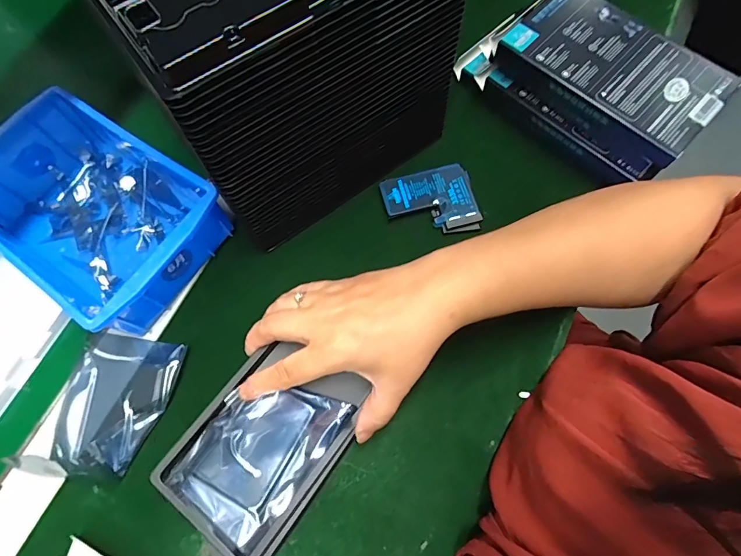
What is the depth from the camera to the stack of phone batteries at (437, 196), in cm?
37.4
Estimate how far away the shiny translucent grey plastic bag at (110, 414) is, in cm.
33.0
